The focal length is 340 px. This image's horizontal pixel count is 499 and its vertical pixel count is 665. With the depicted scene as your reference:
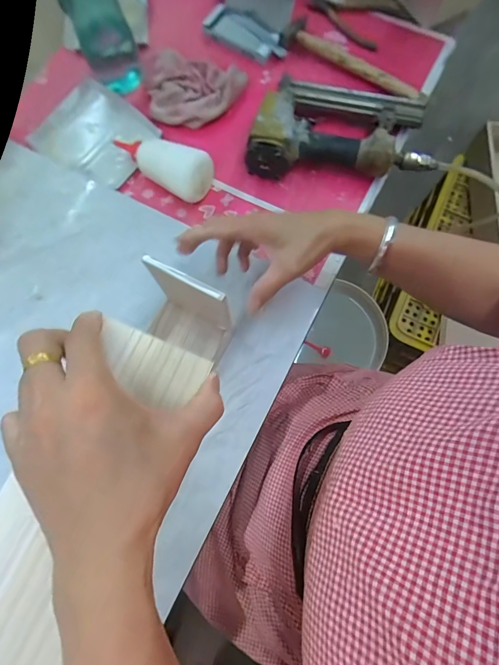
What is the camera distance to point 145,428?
0.623 feet

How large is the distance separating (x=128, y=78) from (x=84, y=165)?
171mm

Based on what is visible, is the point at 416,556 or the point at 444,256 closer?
the point at 416,556

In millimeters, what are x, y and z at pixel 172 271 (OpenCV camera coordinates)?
(-72, -57, 318)

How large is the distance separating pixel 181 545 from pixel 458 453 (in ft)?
1.009

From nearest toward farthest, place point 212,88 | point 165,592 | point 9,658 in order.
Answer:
point 9,658
point 165,592
point 212,88

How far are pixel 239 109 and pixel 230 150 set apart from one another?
0.241ft

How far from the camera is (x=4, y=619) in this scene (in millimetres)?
283

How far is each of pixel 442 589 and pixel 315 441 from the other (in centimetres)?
23.0

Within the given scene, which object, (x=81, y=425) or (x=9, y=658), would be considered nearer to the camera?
(x=81, y=425)

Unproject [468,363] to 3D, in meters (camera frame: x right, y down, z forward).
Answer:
(0.142, 0.020, 0.221)

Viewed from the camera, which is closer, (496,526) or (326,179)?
(496,526)

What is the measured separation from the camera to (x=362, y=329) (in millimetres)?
1080

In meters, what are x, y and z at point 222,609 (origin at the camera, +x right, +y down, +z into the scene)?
(-0.034, 0.348, 0.428)

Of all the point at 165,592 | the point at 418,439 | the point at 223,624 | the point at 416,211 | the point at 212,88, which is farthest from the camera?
the point at 416,211

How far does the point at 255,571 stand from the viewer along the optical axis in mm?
390

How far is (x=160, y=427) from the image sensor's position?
7.74 inches

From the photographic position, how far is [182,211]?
48.1cm

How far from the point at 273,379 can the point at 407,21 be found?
25.14 inches

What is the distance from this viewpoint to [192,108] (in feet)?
1.643

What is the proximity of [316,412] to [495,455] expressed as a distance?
0.255m

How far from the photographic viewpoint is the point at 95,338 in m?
0.207

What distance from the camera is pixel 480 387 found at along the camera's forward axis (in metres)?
0.201
